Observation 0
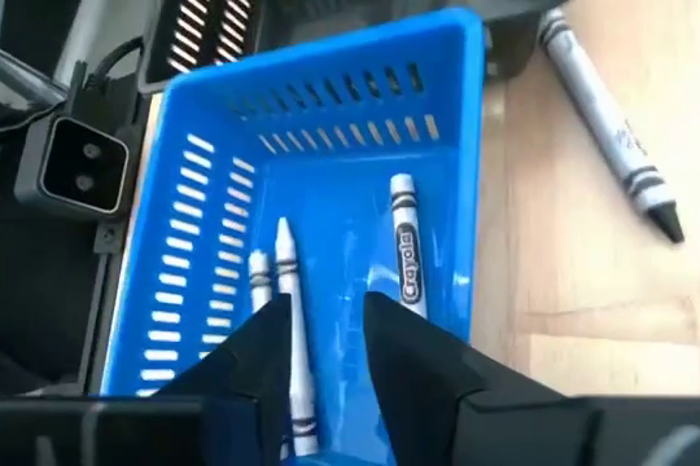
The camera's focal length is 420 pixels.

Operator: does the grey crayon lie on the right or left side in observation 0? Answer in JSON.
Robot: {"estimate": "right"}
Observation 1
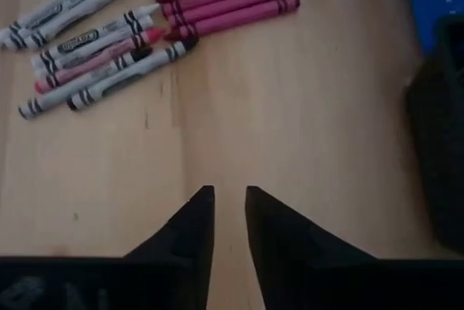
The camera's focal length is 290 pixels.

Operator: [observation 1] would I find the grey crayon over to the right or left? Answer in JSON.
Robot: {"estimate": "left"}
